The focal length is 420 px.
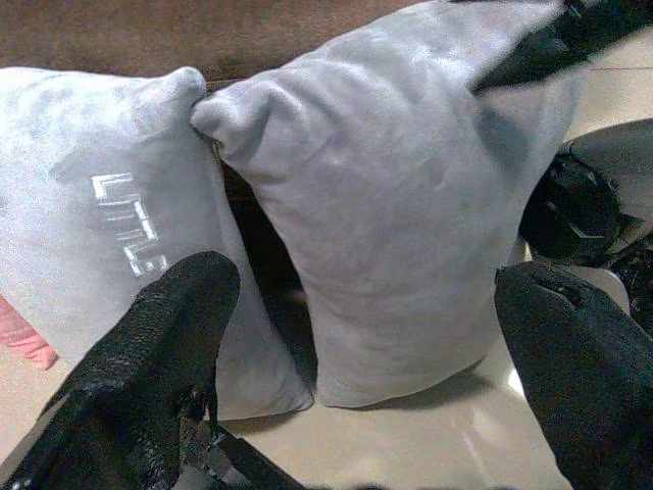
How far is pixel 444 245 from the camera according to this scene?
28.1 centimetres

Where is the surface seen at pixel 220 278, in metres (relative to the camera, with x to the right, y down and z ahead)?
(-0.024, 0.007, 0.091)

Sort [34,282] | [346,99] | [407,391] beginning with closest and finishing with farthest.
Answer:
[346,99], [34,282], [407,391]

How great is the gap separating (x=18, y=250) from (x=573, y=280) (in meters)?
0.321

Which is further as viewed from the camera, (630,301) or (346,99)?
(630,301)

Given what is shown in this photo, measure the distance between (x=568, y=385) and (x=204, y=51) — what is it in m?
0.309

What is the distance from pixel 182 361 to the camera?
0.070 metres

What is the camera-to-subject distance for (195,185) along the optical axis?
0.860ft

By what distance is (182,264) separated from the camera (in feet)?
0.286

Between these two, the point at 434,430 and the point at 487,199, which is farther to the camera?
the point at 434,430

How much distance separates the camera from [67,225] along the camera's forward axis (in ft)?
0.839

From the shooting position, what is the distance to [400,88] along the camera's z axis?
23.4 centimetres

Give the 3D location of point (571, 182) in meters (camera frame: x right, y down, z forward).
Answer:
(0.180, -0.047, 0.310)

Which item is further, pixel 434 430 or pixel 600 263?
pixel 434 430

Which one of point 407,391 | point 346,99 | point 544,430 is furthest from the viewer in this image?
point 407,391

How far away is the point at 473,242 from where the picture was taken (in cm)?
28.4

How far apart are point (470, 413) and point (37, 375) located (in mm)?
600

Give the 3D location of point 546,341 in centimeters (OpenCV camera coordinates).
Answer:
(4.2, 1.9, 8.1)

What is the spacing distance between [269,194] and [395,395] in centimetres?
30.8

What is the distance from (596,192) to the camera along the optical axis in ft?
0.995

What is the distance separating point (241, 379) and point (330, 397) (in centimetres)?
15.8

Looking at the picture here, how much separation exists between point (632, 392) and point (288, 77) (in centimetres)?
22.0

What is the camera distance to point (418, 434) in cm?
52.4
